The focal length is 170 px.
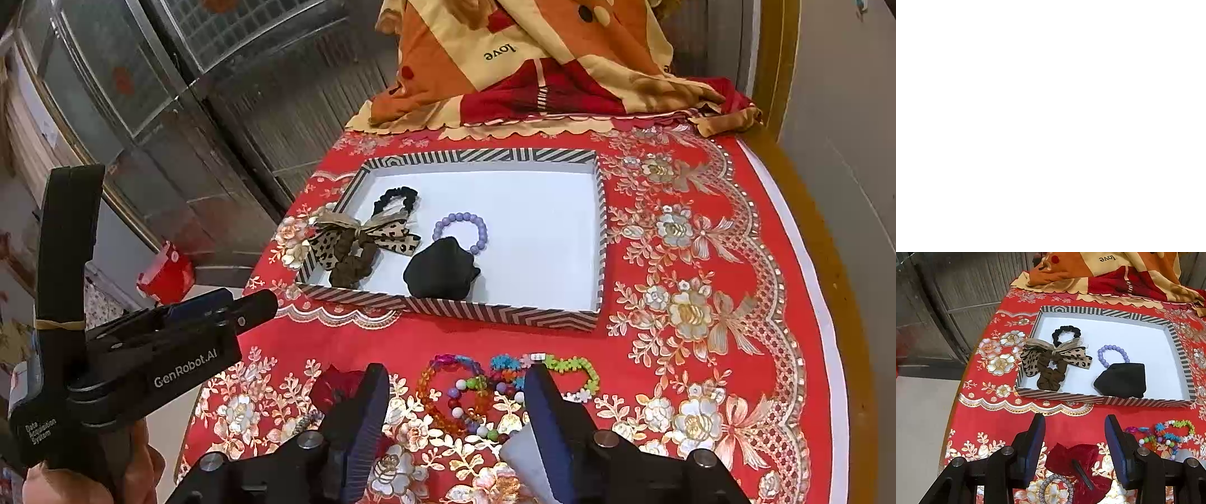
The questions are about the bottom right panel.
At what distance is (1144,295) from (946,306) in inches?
44.60

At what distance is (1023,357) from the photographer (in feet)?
0.983

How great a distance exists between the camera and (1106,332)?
1.231 feet

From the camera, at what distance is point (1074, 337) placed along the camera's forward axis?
361 millimetres

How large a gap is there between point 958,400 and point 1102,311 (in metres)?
0.374

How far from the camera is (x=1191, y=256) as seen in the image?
17.35 inches

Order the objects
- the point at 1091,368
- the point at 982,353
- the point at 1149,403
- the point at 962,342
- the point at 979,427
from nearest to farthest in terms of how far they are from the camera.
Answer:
the point at 1149,403
the point at 979,427
the point at 1091,368
the point at 982,353
the point at 962,342

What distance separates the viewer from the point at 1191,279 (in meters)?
0.542

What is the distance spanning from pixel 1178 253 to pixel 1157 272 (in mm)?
289

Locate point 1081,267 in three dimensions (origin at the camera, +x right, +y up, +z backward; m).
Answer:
(0.089, 0.369, -0.480)

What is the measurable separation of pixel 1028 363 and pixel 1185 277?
0.878 metres

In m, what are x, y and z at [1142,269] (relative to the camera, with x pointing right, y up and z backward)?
(0.290, 0.370, -0.429)

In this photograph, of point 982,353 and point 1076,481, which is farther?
point 982,353

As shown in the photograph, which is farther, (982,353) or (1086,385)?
(982,353)

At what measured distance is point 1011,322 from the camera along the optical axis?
1.424ft

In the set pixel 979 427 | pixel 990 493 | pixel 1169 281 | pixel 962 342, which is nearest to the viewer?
pixel 990 493

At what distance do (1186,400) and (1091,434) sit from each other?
0.596 ft

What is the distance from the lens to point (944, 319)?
1.007 meters

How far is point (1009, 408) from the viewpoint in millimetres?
303

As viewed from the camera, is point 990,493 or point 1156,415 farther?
point 1156,415

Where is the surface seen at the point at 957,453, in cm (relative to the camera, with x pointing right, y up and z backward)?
(-17.6, -13.4, -25.7)

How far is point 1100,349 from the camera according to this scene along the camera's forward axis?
0.342 m

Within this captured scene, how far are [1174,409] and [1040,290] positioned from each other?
0.499m
